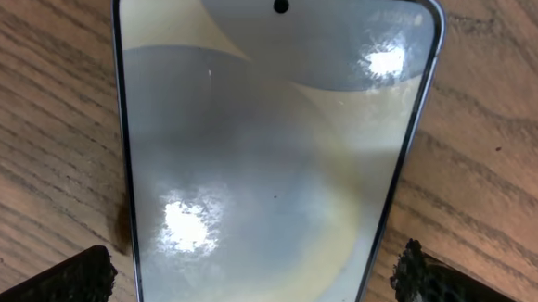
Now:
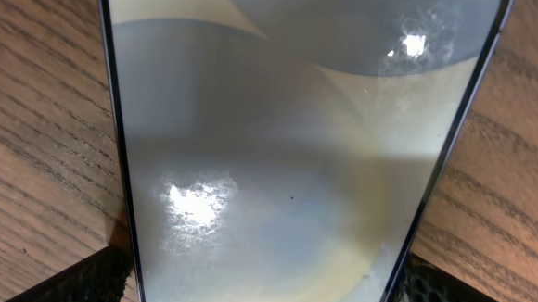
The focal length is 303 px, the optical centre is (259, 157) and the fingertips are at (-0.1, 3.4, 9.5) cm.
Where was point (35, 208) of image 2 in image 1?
[11, 219]
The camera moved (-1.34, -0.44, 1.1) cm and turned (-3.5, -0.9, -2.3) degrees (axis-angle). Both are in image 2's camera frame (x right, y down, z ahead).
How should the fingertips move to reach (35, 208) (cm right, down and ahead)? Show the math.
Match in image 1: (11, 219)
Lens distortion: small
Corrected for the turn = (11, 219) rotated by (3.5, 0.9, 2.3) degrees = (19, 190)
Shift in y = 190 - 208 = -18 px
Pixels from centre = 190 - 157 = 33 px
Depth = (focal length * move down - pixels from centre * move ahead) / shift = (303 * (-0.44) - 33 * 1.1) / (-18) = (-133.32 - 36.3) / (-18) = -169.62 / (-18) = 9.4 cm
Right of the camera ≈ -7.1 cm
Down from the camera ≈ 1.6 cm
From the fingertips = (right, down, depth) - fingertips = (-7.1, 1.6, 9.4) - (-0.1, 3.4, 9.5) = (-7.0, -1.8, -0.1) cm
Is that point where the fingertips would close? no
